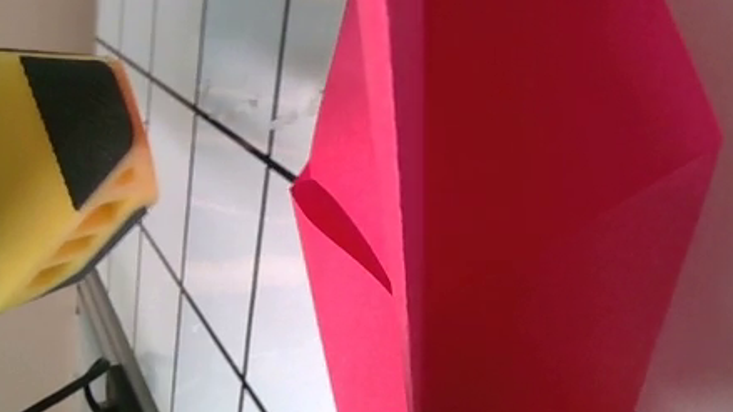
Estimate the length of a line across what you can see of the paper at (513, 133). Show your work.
True span ≈ 7.6 cm
Endpoints: (320, 110), (715, 157)
Span in pixels = √((715 − 320)² + (157 − 110)²) = 398 px
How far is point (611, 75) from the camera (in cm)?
9.8
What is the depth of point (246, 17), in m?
0.28
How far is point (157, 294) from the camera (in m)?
0.41
